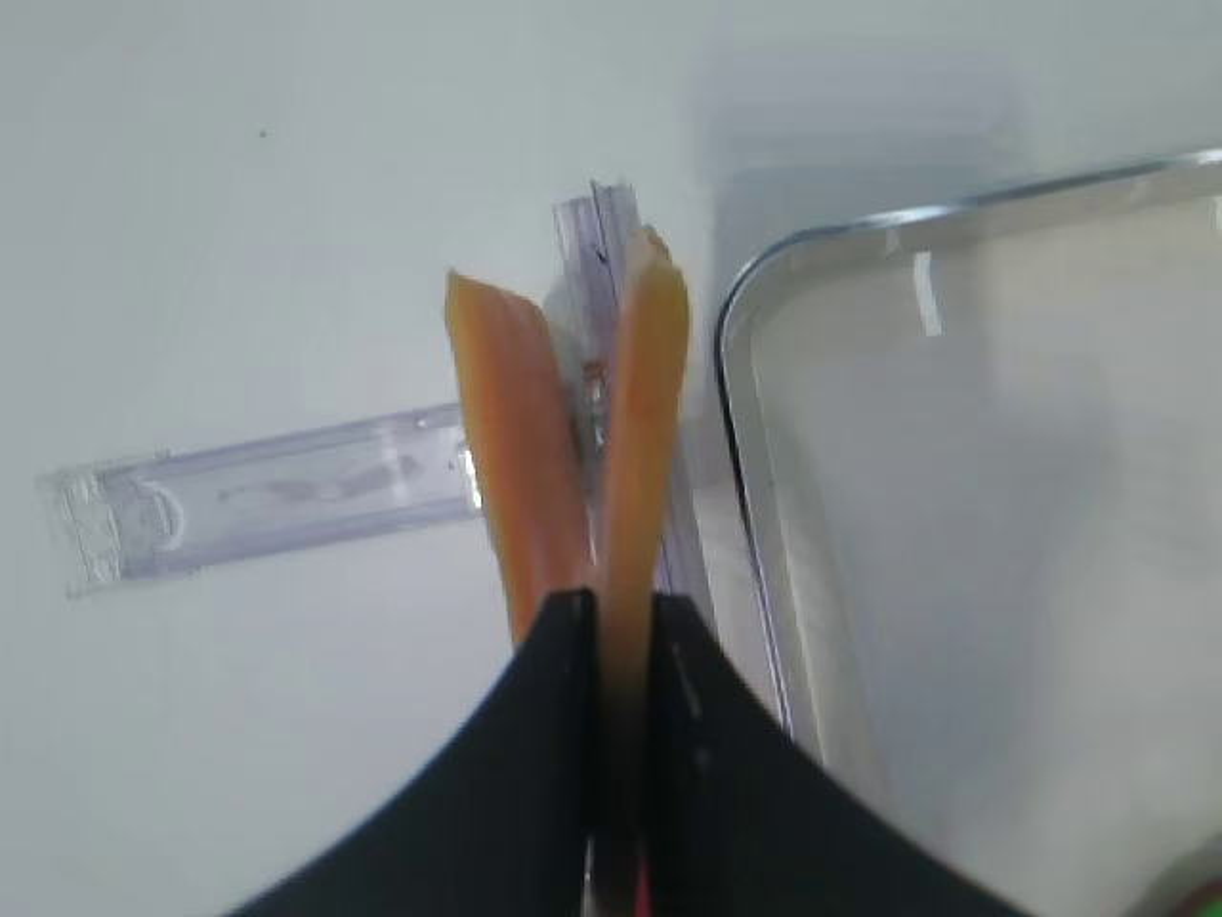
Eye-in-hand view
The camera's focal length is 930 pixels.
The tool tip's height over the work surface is 14.6 centimeters.
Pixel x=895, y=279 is 0.0 centimeters above the work surface.
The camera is 26.1 centimeters above the work surface.
